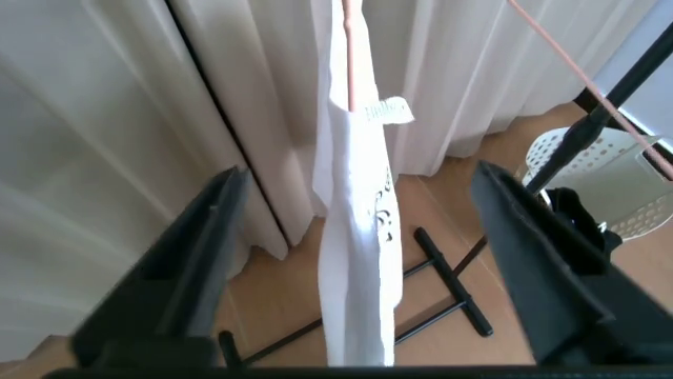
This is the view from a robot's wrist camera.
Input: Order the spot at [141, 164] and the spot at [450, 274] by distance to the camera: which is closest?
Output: the spot at [141, 164]
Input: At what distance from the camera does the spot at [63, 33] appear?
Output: 445 millimetres
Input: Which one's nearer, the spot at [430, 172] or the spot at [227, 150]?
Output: the spot at [227, 150]
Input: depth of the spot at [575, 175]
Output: 1205 millimetres
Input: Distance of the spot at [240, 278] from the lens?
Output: 1206 millimetres
